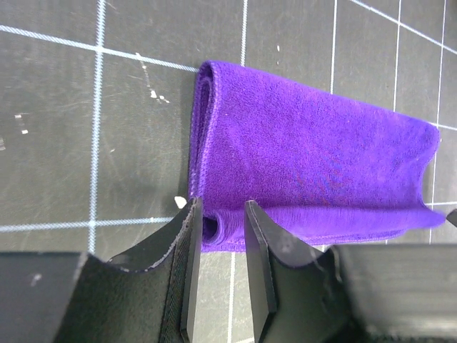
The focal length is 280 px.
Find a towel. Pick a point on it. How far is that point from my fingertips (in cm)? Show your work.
Where the fingertips would meet: at (222, 207), depth ≈ 14.9 cm
Towel: at (332, 164), depth ≈ 25.7 cm
Forward = object depth - fingertip depth = 25.7 - 14.9 = 10.8 cm
Right of the fingertips ≈ 9.8 cm
Down from the fingertips ≈ -2.6 cm
Straight-line distance = sqrt(forward^2 + right^2 + down^2) = sqrt(10.8^2 + 9.8^2 + (-2.6)^2) = 14.8 cm
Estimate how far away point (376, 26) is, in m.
0.308
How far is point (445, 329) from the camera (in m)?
0.029
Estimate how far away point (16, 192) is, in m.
0.154
